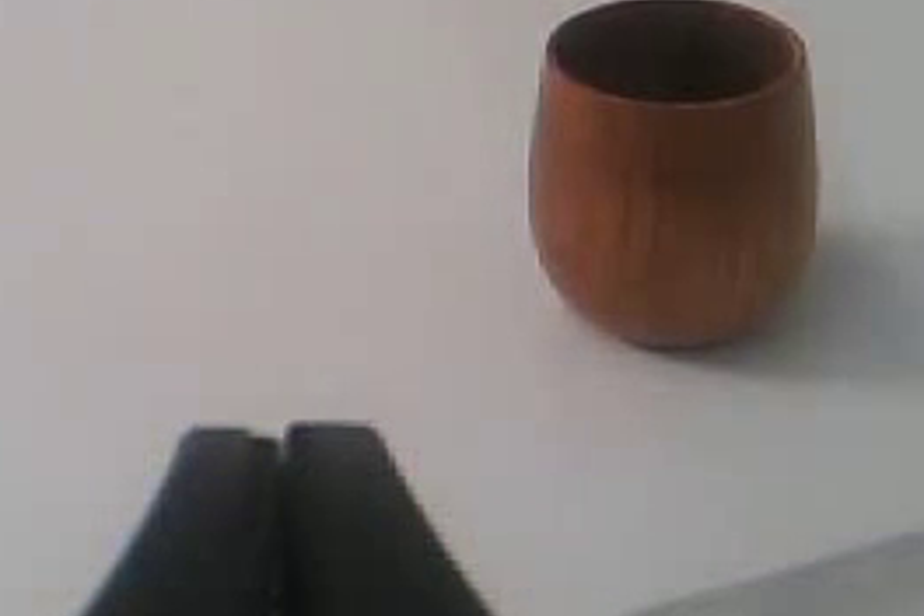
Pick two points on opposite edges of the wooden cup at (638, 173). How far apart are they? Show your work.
Real size ≈ 7.0 cm
Edge pixels: (530, 173), (817, 173)
Apparent size = 817 − 530 = 287 px
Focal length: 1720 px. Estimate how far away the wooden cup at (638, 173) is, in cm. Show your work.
Depth = focal length × real size ÷ apparent size = 1720 × 7.0 ÷ 287 = 42.0 cm
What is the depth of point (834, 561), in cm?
36.5
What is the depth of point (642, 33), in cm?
47.6
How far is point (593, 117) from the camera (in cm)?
42.5
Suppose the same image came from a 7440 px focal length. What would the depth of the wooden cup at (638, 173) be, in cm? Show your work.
Depth = focal length × real size ÷ apparent size = 7440 × 7.0 ÷ 287 = 181.5 cm
